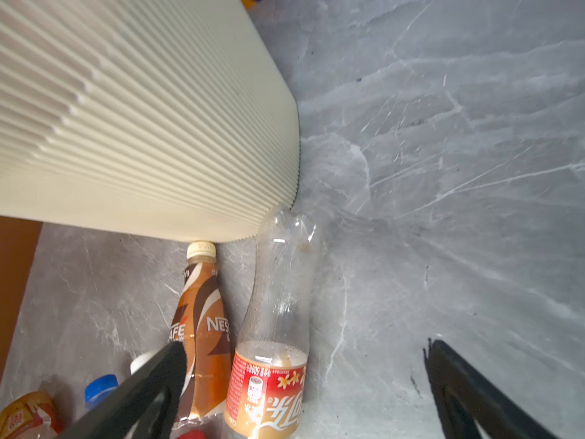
[request] To keep the brown bottle seen at (200, 323) in the shot while discarding one half, left or right, which half goes?
A. right
B. left
[reply] A.
[request] If the gripper slid straight sideways into the white cap seen at (200, 247), which side of the white cap seen at (200, 247), as the camera sees it, would not take the hit, right or left?
A. left
B. right
[reply] A.
[request] If the brown bottle seen at (200, 323) were slid straight up to the top edge of the photo, would it still be in the left half?
A. no
B. yes
[reply] B.
